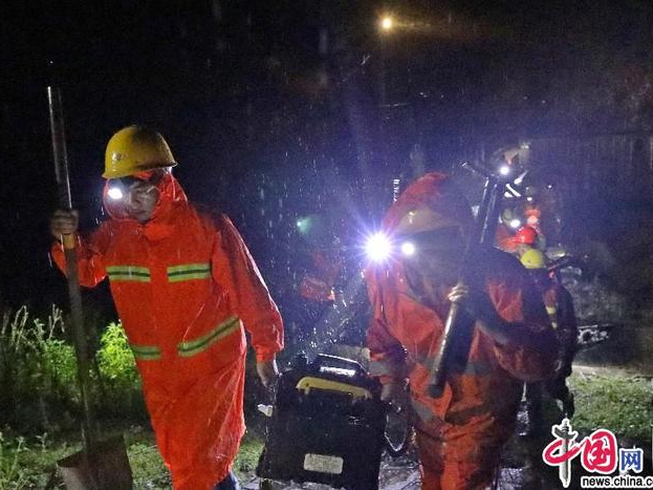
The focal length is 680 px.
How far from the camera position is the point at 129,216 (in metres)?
3.45

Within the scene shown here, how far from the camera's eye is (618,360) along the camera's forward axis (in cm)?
815

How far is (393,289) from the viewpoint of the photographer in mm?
3108

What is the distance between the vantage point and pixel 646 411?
20.5 feet

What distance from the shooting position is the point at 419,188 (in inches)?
120

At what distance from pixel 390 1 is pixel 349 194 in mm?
7049

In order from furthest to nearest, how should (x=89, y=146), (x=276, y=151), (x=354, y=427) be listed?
(x=276, y=151)
(x=89, y=146)
(x=354, y=427)

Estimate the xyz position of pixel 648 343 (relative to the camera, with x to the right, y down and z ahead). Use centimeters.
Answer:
(387, 119, 826)

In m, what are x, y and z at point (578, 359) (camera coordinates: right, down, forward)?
(3.03, 1.37, 8.25)

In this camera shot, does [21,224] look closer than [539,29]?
Yes

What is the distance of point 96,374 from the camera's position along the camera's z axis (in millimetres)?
3646

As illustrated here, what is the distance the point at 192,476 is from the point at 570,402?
12.4ft

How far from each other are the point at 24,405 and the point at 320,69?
29.5 feet

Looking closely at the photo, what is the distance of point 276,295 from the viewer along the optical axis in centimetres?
865

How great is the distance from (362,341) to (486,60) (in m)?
11.9

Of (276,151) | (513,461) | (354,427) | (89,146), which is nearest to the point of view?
(354,427)

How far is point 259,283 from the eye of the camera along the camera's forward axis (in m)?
3.42

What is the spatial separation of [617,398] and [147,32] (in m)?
7.37

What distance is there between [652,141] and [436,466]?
1363 centimetres

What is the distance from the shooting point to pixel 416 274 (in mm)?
3029

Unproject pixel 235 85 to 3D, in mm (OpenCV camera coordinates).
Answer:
(-1471, -2570, 11011)

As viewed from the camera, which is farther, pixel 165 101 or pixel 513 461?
pixel 165 101

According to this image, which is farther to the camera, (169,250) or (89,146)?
(89,146)
